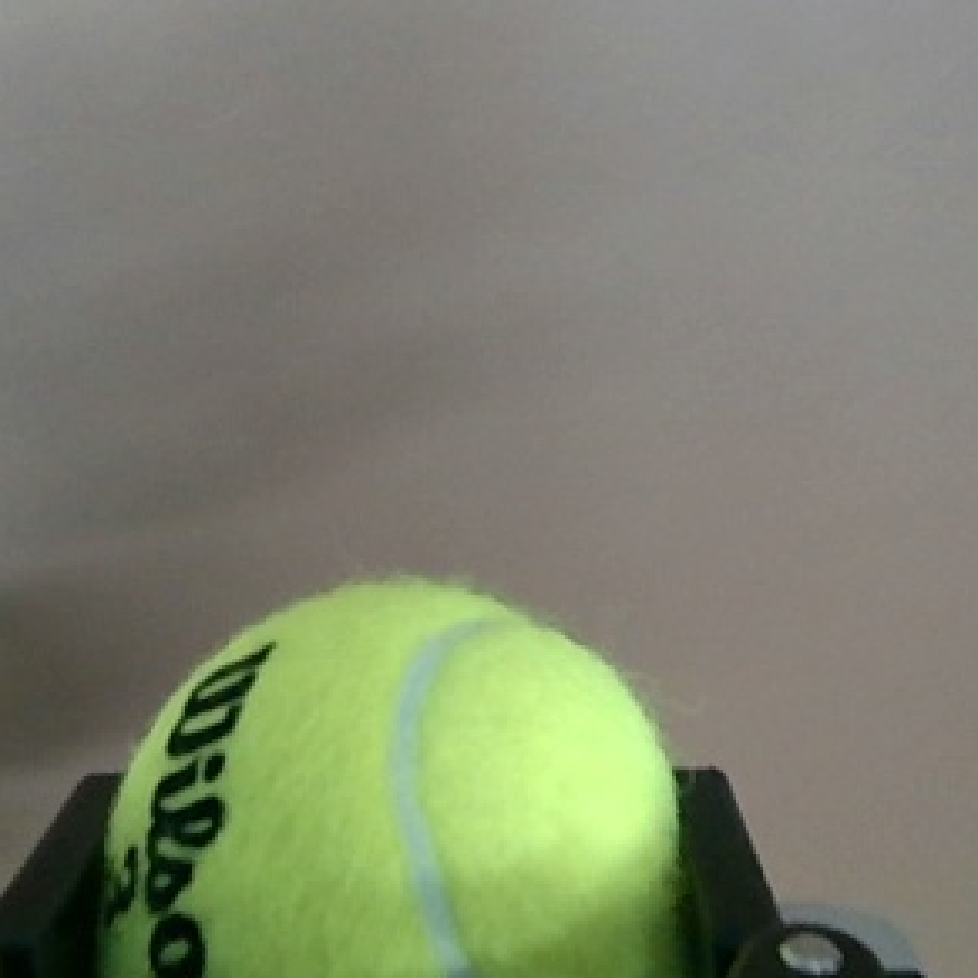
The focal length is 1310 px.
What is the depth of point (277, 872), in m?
0.126
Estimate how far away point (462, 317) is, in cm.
44.7
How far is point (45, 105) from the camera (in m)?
0.424
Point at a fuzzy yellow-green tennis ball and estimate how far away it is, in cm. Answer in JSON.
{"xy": [394, 888], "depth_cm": 12.4}
